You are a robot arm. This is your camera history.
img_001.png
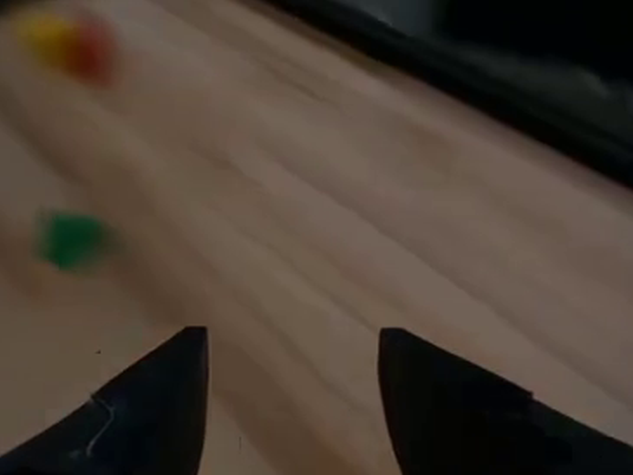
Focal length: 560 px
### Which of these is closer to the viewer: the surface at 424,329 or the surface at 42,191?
The surface at 424,329.

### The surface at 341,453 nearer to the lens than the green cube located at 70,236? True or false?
True.

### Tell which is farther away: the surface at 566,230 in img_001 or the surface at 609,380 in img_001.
The surface at 566,230 in img_001.

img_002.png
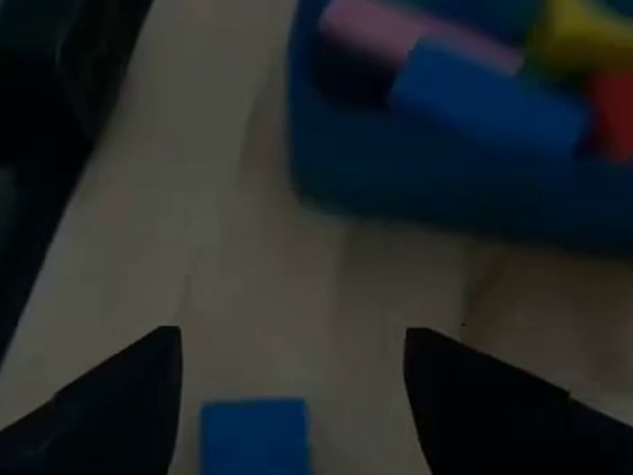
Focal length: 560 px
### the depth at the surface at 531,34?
Roughly 9.8 in.

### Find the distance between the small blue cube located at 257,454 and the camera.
Roughly 5.8 in.

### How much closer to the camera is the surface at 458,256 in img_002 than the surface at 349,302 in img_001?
4.2 in.

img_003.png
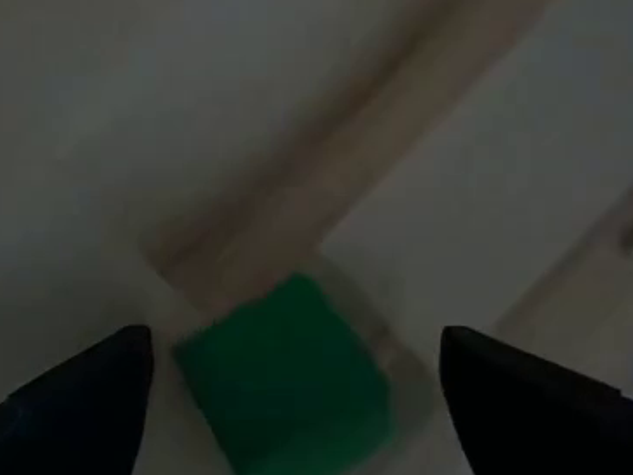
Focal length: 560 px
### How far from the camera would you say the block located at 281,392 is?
Roughly 4.1 in.

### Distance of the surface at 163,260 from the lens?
Roughly 4.1 in.

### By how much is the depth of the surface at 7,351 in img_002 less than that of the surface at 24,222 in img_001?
7.2 in.

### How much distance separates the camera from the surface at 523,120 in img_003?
Roughly 5.0 in.

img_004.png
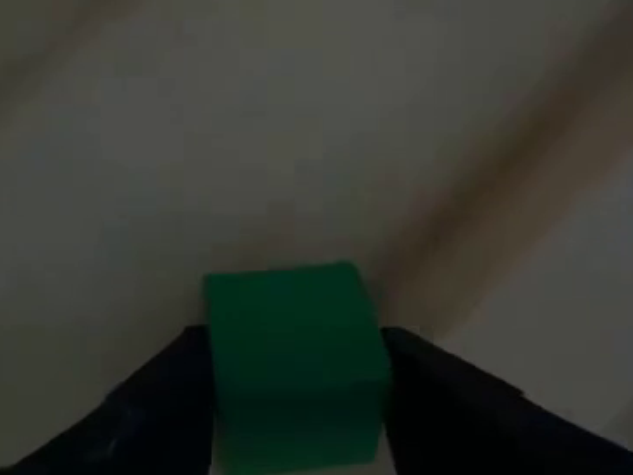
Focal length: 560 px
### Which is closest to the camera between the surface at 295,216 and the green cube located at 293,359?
The green cube located at 293,359.

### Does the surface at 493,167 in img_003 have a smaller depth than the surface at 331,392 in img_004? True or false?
False.

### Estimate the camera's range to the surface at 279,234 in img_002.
Roughly 8.3 in.

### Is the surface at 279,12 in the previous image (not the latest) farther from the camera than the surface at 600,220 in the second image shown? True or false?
False.

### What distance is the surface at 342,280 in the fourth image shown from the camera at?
Roughly 4.2 in.

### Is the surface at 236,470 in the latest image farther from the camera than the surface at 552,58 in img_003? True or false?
False.

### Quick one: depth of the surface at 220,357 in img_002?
Roughly 7.4 in.

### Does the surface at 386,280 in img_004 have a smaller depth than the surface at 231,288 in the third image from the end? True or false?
True.

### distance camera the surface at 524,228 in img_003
Roughly 5.0 in.

